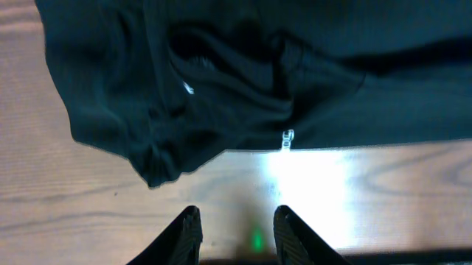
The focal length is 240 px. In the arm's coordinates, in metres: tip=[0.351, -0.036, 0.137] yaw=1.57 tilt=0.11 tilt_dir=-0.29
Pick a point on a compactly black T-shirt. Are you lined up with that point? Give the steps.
Compactly black T-shirt: at (192, 78)
Where the gripper would land: (241, 97)
Gap right in the image ≈ -0.039 m
Gap up in the image ≈ 0.015 m
Image right, in the arm's axes = (cos(yaw), sin(yaw)) = (cos(1.57), sin(1.57)) = (0.001, 1.000)
Image up, in the arm's axes = (-sin(yaw), cos(yaw)) = (-1.000, 0.001)
Move = gap right × image right + gap up × image up = -0.039 × (0.001, 1.000) + 0.015 × (-1.000, 0.001) = (-0.015, -0.039) m
Goal = tip + move = (0.351, -0.036) + (-0.015, -0.039) = (0.336, -0.075) m
Length of the move = √((-0.015)² + (-0.039)²) = 0.042 m
Lined up (within 0.02 m)? 0.042 ≥ 0.02, so no
